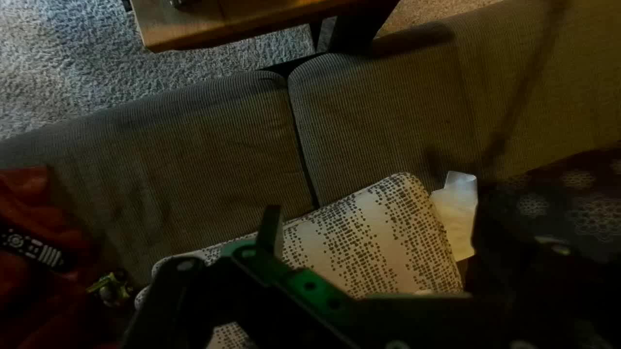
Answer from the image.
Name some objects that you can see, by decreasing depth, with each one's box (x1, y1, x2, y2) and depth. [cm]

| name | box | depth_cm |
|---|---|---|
| white paper | [430, 171, 478, 261] | 75.7 |
| dark patterned fabric | [0, 71, 313, 285] | 73.5 |
| gray couch | [0, 0, 621, 283] | 73.1 |
| red blanket | [0, 167, 106, 349] | 69.8 |
| black remote control | [0, 222, 70, 272] | 68.7 |
| dark patterned fabric | [478, 143, 621, 262] | 65.6 |
| dark patterned fabric | [182, 173, 462, 349] | 61.5 |

